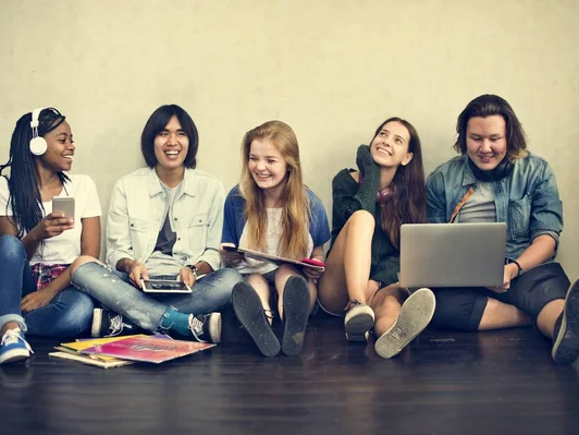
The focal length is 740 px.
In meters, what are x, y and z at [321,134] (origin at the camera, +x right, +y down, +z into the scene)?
(0.18, -0.48, 4.26)

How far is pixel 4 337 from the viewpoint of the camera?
289cm

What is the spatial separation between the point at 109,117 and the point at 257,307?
5.83 feet

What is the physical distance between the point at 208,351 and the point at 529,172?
1.80 meters

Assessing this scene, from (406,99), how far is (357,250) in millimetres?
1336

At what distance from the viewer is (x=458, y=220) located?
375 cm

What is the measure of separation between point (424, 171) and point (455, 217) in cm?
62

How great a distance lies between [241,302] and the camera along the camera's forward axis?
2949 mm

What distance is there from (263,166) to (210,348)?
87 cm

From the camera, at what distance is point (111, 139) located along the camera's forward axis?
420 cm

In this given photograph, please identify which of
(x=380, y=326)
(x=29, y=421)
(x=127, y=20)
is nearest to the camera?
(x=29, y=421)

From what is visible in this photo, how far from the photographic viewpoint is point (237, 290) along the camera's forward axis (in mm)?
2951

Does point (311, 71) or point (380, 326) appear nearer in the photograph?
point (380, 326)

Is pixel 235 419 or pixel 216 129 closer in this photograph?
pixel 235 419

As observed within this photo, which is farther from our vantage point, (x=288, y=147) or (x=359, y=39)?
(x=359, y=39)

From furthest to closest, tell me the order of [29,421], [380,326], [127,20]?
[127,20] → [380,326] → [29,421]

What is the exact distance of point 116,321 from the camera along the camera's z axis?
3390 millimetres

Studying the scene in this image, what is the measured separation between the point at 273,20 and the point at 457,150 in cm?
129

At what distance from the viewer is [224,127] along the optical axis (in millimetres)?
4222

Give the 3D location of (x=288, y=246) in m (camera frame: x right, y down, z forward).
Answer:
(0.00, 0.14, 3.50)

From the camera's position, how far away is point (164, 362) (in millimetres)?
2923

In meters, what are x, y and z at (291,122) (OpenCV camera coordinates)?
(0.01, -0.54, 4.24)

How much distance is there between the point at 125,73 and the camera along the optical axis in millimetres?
4183
